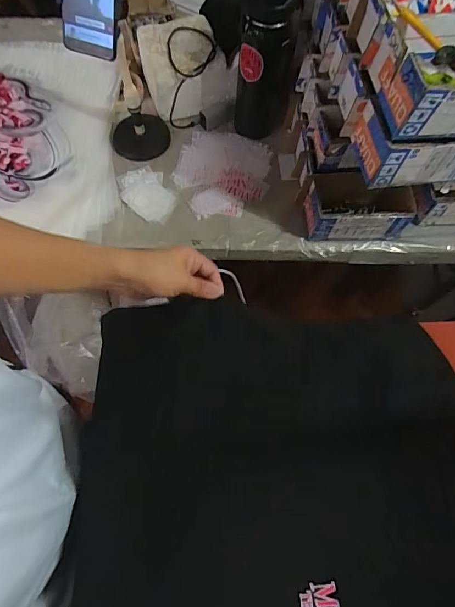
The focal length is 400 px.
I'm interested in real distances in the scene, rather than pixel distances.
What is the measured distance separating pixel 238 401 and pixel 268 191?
1.357 ft

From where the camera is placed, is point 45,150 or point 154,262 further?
point 45,150

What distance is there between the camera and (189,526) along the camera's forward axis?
0.45m

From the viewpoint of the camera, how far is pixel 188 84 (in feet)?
2.35

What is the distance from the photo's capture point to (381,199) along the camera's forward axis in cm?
69.4

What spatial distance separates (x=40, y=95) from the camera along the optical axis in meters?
0.79

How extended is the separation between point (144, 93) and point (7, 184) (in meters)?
0.34

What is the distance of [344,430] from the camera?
455 millimetres

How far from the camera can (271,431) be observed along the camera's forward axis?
0.47 m

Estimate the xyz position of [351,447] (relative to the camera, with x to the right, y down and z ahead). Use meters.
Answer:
(0.134, 0.154, 0.451)

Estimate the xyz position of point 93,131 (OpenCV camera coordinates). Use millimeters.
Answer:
(-263, -340, 750)

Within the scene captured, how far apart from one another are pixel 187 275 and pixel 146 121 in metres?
0.45

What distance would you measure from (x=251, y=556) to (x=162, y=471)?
12.5 cm

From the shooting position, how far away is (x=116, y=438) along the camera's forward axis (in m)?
0.47

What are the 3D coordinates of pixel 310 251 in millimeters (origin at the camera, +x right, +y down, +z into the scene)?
(143, -93, 692)

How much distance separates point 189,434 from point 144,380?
0.08m

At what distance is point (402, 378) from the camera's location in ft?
1.45

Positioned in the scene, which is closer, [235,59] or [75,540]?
[75,540]

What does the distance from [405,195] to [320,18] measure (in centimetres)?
31.9

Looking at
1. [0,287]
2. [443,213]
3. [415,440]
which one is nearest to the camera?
[0,287]

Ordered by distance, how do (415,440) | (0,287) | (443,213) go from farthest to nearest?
(443,213) → (415,440) → (0,287)

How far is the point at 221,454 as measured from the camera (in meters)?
0.47
